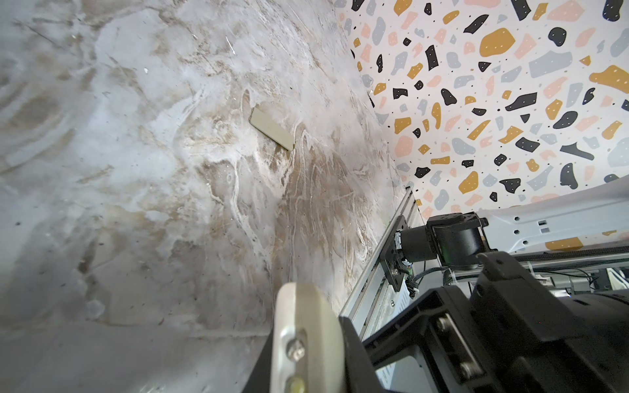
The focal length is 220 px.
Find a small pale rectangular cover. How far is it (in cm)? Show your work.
Pixel: (271, 133)
Edges: (251, 113), (294, 144)
Apparent size = sqrt((294 - 251)^2 + (144 - 113)^2) = 53 px
Real size: about 5.9 cm
Depth = focal length * real size / apparent size = 220 * 5.9 / 53 = 24.5 cm
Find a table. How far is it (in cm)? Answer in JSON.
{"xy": [136, 203], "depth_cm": 13.6}
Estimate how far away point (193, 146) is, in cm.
17.5
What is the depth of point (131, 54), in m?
0.158
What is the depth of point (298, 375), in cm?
5.7
